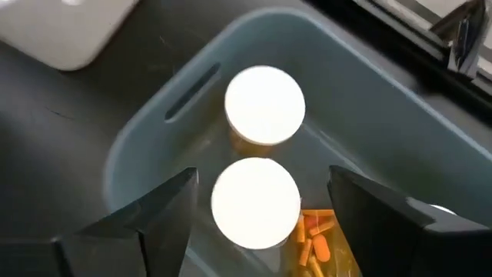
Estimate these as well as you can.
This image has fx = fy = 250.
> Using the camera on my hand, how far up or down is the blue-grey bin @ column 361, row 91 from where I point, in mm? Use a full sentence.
In the wrist camera image, the vertical offset of the blue-grey bin @ column 361, row 91 from the gripper's pointing line is 27 mm up.
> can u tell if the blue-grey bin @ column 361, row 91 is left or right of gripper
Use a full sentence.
From the hand's current position, the blue-grey bin @ column 361, row 91 is to the right.
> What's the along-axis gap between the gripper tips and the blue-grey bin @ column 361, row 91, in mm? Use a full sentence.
The forward distance from the fingertips along the gripper's pointing direction to the blue-grey bin @ column 361, row 91 is 59 mm.
